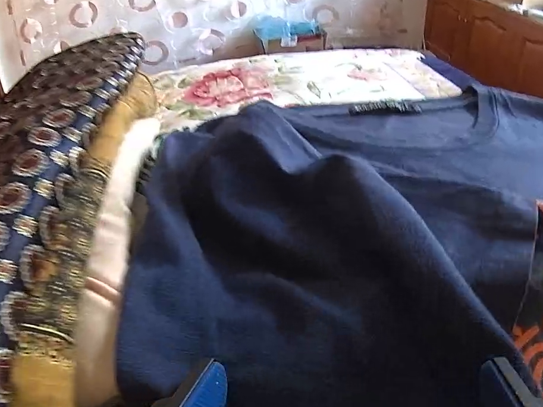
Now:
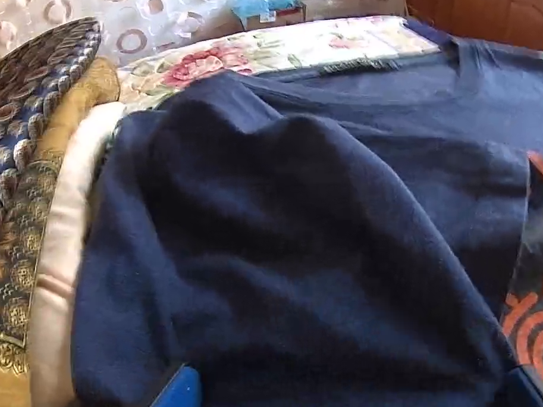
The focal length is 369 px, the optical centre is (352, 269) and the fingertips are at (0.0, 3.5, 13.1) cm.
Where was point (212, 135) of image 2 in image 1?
[256, 165]
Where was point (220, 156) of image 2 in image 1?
[263, 185]
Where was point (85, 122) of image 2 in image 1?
[128, 135]
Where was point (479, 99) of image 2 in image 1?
[494, 146]
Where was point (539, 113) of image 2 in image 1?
out of view
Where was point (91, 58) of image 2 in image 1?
[134, 73]
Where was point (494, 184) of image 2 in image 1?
[506, 228]
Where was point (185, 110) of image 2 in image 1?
[234, 140]
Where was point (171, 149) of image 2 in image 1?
[215, 173]
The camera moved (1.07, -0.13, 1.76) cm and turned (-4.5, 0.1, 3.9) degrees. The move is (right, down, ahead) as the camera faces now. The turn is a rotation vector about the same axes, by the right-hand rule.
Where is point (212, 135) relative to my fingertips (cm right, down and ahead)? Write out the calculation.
Same point in image 1: (256, 165)
Lens distortion: too large to triangulate
Estimated depth ≈ 14.2 cm
Right of the camera ≈ -6.0 cm
Down from the camera ≈ -5.7 cm
Offset = (right, down, depth) - fingertips = (-6.0, -5.7, 14.2) - (0.0, 3.5, 13.1) = (-6.0, -9.2, 1.1) cm
Would closing now pinch that exact spot? no
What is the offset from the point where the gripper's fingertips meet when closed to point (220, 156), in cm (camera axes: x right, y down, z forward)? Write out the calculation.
Same point in image 1: (263, 185)
Lens distortion: too large to triangulate
Estimated depth ≈ 13.7 cm
Right of the camera ≈ -5.3 cm
Down from the camera ≈ -4.5 cm
Offset = (right, down, depth) - fingertips = (-5.3, -4.5, 13.7) - (0.0, 3.5, 13.1) = (-5.3, -8.0, 0.6) cm
Would closing now pinch that exact spot? no
